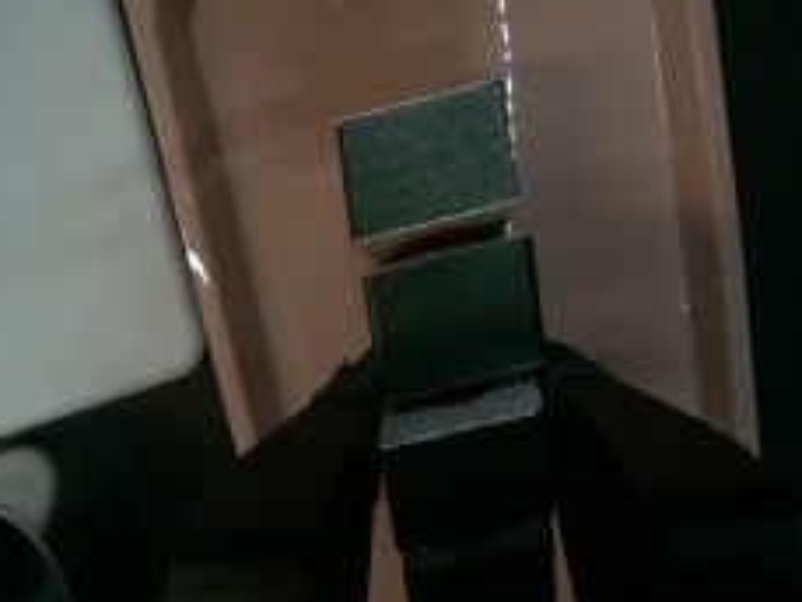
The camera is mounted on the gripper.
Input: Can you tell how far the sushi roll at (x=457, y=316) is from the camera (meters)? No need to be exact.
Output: 0.11 m
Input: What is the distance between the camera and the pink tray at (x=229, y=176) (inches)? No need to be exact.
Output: 6 in
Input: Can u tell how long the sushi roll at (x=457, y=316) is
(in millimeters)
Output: 32 mm
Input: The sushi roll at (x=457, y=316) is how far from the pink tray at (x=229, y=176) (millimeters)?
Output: 91 mm
